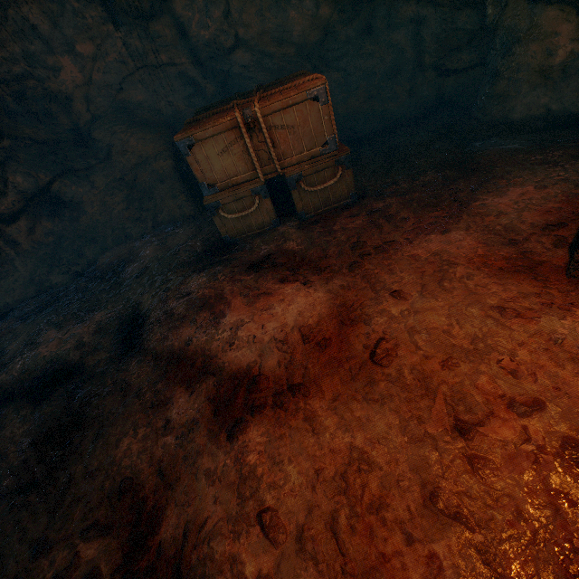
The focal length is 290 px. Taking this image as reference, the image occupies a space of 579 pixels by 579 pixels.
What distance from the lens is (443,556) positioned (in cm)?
149

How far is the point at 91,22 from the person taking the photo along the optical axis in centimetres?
560

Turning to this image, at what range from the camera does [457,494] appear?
1662 millimetres

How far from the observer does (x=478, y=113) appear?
5.29 meters

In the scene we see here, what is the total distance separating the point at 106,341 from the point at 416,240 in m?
4.19

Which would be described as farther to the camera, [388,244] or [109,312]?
[109,312]

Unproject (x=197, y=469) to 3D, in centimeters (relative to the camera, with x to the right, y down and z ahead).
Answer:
(-71, 138, 223)

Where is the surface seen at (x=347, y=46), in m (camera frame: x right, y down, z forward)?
(1.23, -5.14, 6.12)

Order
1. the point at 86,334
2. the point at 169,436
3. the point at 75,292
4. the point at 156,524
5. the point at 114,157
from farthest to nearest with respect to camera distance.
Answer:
the point at 114,157 → the point at 75,292 → the point at 86,334 → the point at 169,436 → the point at 156,524

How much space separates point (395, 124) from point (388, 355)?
614cm

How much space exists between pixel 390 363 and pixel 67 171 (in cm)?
742

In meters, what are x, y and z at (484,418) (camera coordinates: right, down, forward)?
(1.28, 0.85, 1.90)

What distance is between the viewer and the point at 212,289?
12.3ft

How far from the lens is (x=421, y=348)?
92.5 inches

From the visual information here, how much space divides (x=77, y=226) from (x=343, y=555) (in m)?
7.65

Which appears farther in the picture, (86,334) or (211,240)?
(211,240)

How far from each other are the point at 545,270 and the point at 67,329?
5.89 meters

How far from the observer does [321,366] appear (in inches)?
101

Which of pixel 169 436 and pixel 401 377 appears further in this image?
pixel 169 436

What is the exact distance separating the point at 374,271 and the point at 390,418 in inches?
65.7

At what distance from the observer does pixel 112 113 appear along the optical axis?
6547 mm

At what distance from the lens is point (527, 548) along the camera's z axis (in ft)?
4.68

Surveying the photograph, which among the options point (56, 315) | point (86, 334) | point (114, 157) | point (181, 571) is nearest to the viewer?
point (181, 571)
